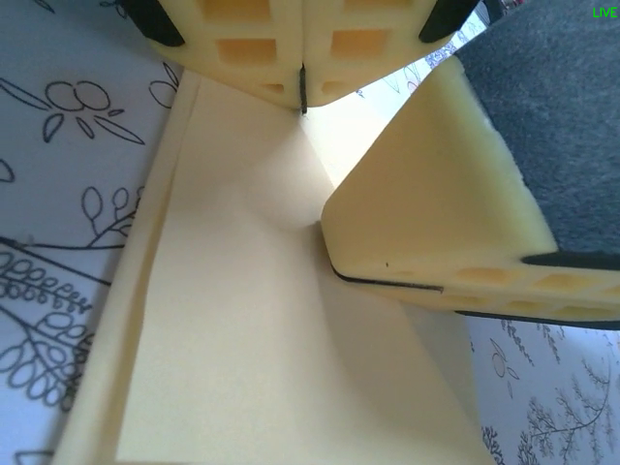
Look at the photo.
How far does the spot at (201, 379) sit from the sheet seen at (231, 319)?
10 mm

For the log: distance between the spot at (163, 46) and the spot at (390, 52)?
39 mm

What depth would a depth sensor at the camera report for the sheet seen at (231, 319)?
62 mm

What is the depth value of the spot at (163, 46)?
63 mm

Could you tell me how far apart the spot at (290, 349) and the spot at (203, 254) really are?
23 mm

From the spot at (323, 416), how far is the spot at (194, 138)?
55 mm

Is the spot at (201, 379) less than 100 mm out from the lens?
Yes

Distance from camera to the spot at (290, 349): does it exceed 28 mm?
Yes

